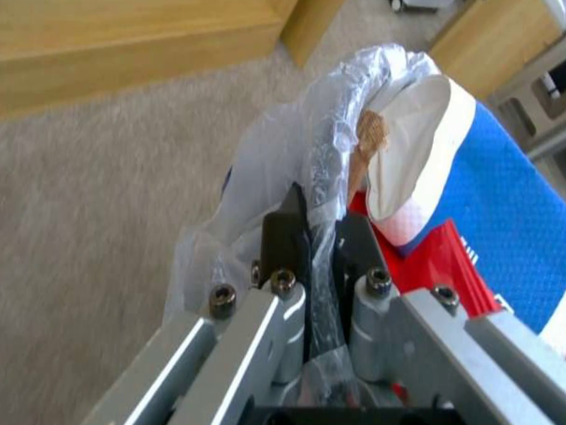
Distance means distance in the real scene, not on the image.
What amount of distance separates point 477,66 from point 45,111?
1.312m

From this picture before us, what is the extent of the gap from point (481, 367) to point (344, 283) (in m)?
0.042

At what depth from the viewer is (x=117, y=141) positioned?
1.601ft

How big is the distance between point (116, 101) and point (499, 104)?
6.325ft

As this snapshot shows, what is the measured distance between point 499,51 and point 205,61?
3.445 ft

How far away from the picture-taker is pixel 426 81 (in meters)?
0.170

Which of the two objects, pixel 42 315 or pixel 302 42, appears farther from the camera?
pixel 302 42

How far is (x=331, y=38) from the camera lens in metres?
0.977

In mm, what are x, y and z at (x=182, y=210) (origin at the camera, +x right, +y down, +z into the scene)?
(-170, -3, 510)

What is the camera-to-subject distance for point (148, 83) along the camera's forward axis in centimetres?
55.4

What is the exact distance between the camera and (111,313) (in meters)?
0.408

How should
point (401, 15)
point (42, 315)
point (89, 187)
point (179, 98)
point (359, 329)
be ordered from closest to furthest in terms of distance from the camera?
point (359, 329) < point (42, 315) < point (89, 187) < point (179, 98) < point (401, 15)

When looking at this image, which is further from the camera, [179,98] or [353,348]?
[179,98]

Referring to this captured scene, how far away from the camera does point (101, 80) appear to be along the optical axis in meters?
0.482

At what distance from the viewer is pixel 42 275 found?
1.246 ft

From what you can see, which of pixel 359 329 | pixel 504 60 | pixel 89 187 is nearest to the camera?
pixel 359 329

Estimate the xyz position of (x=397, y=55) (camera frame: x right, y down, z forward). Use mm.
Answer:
(61, -62, 159)

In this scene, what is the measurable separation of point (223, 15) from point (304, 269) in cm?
61.2

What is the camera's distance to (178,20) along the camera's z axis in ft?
1.776

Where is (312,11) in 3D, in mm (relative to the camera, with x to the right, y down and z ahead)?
(72, -372, 743)

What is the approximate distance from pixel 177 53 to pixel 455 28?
104.9cm

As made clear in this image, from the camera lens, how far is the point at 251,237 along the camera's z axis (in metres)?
0.144

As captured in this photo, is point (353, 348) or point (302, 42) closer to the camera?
point (353, 348)
